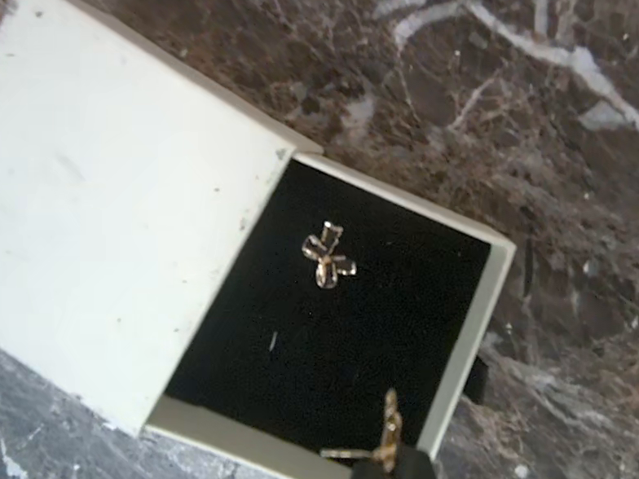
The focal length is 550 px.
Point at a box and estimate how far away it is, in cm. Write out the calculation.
Position in the image: (112, 215)
Opposite edges: (114, 423), (281, 124)
Apparent size = √((281 - 114)² + (423 - 124)²) = 342 px
Physical size ≈ 8.1 cm
Depth = focal length · physical size / apparent size = 550 · 8.1 / 342 = 13.0 cm
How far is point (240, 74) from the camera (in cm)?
17.1
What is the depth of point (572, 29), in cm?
16.9
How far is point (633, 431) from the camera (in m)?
0.172
